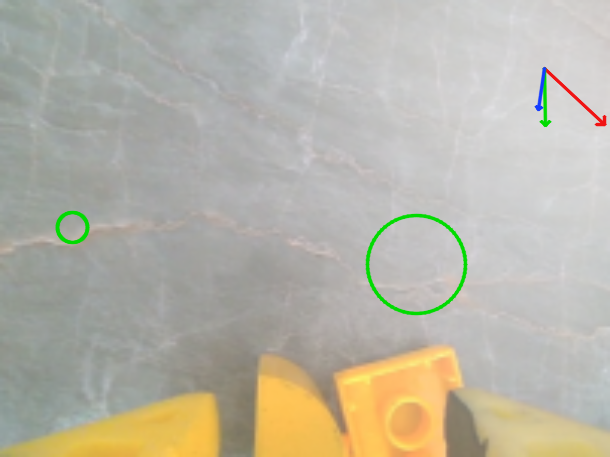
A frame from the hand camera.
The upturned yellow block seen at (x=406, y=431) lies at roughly 11.7 cm from the camera.
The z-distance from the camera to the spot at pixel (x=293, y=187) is 13.5 cm.
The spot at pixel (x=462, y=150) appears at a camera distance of 14.0 cm.
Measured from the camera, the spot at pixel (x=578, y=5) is 14.9 cm away.
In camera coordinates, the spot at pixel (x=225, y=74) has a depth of 13.8 cm.
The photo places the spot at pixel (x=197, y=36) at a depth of 13.8 cm.
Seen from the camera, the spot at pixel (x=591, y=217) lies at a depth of 14.1 cm.
